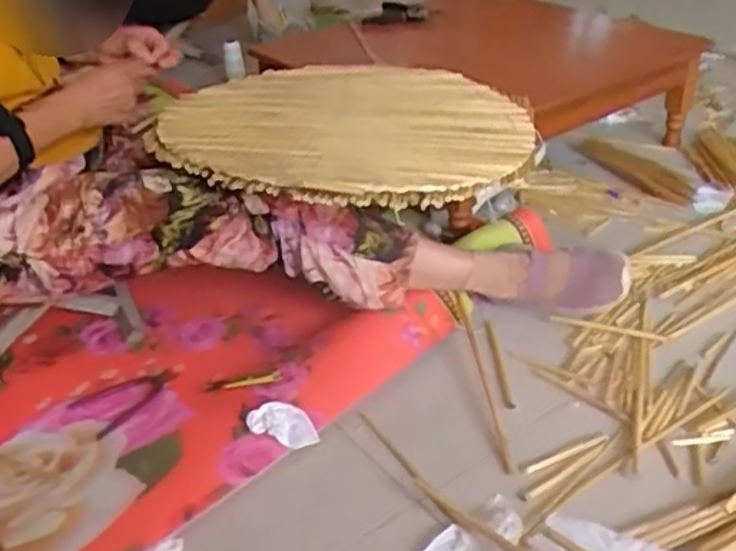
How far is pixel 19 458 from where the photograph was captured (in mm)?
1044

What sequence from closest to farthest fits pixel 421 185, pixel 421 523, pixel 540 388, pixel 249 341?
1. pixel 421 523
2. pixel 421 185
3. pixel 540 388
4. pixel 249 341

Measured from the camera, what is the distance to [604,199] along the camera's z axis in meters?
1.589

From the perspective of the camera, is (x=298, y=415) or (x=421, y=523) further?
(x=298, y=415)

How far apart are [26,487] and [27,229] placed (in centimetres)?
33.1

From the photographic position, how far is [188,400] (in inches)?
43.82

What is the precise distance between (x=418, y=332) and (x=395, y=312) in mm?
45

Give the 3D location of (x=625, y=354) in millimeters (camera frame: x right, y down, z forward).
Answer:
(372, 114, 1164)

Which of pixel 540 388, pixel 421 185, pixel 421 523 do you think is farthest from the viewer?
pixel 540 388

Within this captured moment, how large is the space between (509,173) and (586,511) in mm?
445

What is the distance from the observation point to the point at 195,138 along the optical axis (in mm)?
1113

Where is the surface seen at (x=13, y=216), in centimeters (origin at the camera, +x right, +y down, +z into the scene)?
(-46.6, -7.7, 104.2)

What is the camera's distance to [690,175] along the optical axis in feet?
5.263

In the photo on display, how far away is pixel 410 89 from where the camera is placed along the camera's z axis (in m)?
1.294

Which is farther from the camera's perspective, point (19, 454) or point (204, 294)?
point (204, 294)

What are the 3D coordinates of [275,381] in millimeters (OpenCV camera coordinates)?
(-129, 148, 1120)

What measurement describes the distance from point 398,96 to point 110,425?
65.4 cm

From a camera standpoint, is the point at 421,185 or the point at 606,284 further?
the point at 606,284

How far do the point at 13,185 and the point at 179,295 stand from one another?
1.195ft

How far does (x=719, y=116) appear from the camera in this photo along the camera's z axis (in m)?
1.802

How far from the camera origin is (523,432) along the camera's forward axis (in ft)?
3.448

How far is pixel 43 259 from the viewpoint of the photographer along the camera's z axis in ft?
3.475

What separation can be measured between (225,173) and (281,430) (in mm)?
337
